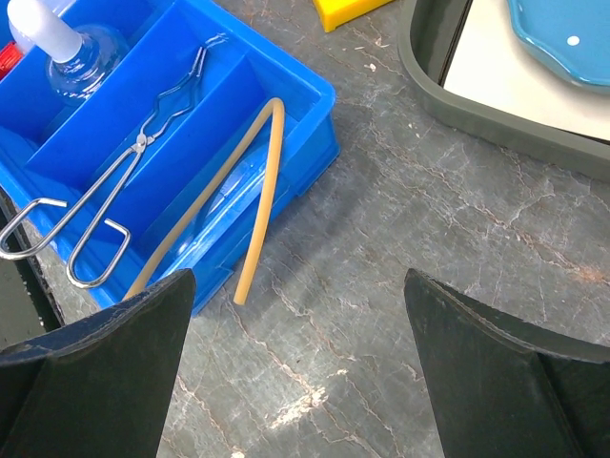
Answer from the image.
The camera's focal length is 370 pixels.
Question: How long would a straight line from the point at (430, 331) to the tan tubing at (266, 200) be?
Answer: 129 millimetres.

Question: The point at (132, 23) is how far from the camera?
Answer: 362 millimetres.

Question: Nearer to camera: the tan tubing at (266, 200), or the point at (39, 31)?
Answer: The tan tubing at (266, 200).

Question: how far away is the point at (544, 67) from the camera in this shot
Answer: 259 millimetres.

Question: what depth is the point at (366, 331) at
Answer: 279 millimetres.

Question: For this image, determine the depth of the point at (430, 331).
Answer: 121 millimetres.

